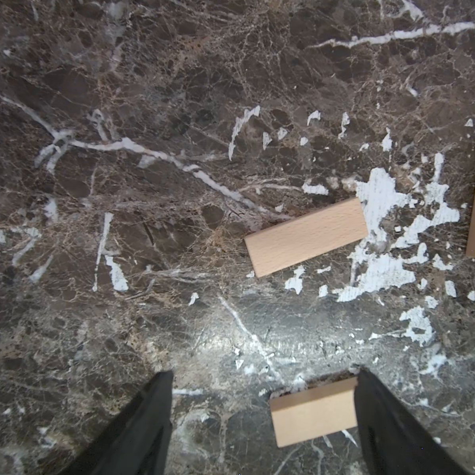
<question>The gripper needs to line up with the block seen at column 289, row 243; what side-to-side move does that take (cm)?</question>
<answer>1.8 to the right</answer>
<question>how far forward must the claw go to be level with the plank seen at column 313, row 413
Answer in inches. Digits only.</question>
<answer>2.6</answer>
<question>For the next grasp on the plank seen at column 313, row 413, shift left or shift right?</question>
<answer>right</answer>
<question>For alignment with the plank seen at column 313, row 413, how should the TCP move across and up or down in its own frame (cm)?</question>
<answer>3.8 to the right; 12.0 down</answer>
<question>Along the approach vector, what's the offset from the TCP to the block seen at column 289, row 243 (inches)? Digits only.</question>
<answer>4.3</answer>
